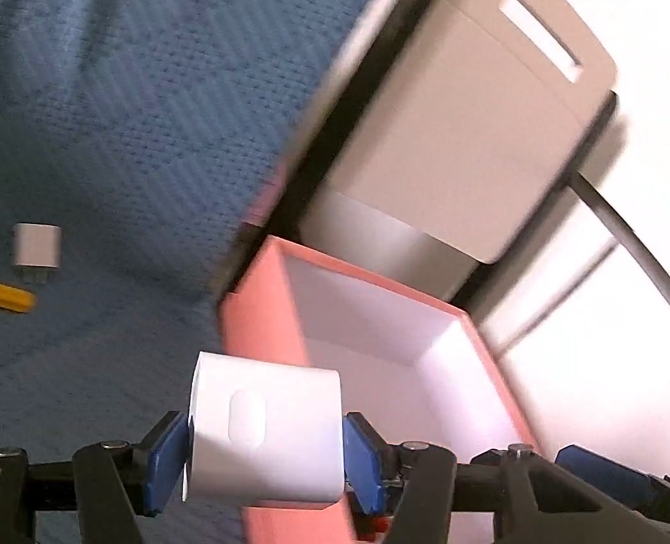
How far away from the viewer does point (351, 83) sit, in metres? 0.453 metres
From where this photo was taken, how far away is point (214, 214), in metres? 0.469 metres
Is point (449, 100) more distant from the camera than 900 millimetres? no
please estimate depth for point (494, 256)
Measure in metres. 0.643 metres
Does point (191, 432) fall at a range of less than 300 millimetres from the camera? yes
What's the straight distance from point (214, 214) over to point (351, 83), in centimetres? 18.9 centimetres
